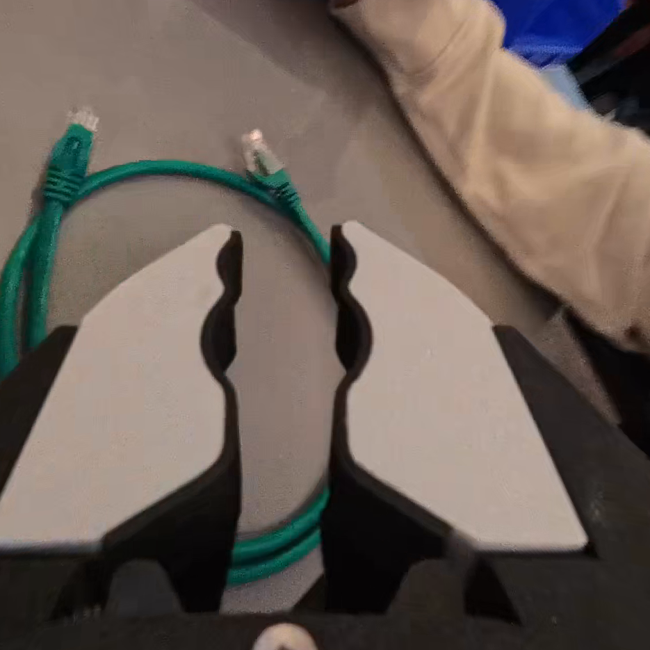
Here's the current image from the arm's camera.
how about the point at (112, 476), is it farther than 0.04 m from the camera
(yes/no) Yes.
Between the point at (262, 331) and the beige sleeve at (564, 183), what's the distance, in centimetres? Approximately 26.1 cm.
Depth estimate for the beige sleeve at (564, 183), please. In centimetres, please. I'd say 38.8 cm.
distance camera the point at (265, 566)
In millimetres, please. About 205 mm.
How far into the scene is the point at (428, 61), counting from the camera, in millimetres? The depth is 347 mm.
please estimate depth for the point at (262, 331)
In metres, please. 0.243 m or so.
